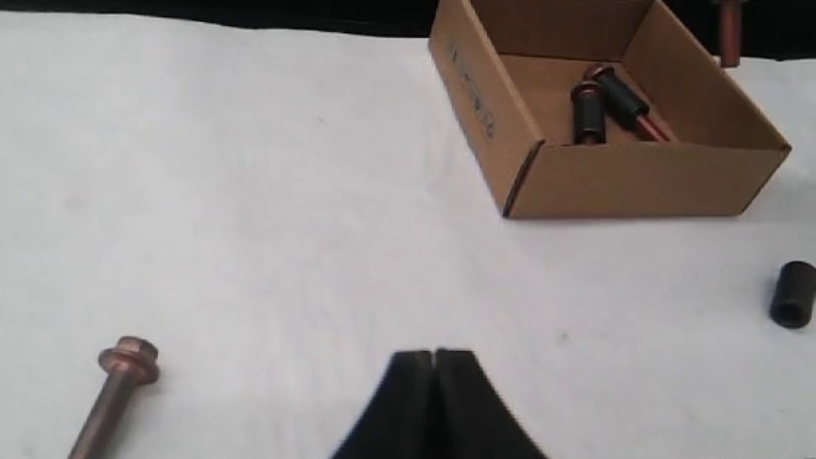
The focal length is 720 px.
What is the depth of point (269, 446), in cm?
25.1
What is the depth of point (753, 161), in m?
0.381
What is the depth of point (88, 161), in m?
0.326
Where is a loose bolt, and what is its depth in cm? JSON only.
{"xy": [87, 455], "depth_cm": 22.7}
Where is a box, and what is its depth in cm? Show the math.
Location: (642, 180)
Edges: (447, 90), (783, 135)
Span in the image = sqrt((783 - 447)**2 + (135 - 90)**2) = 339 px
True span ~ 18.4 cm
Depth = focal length * true span / span in the image = 720 * 18.4 / 339 = 39.1 cm
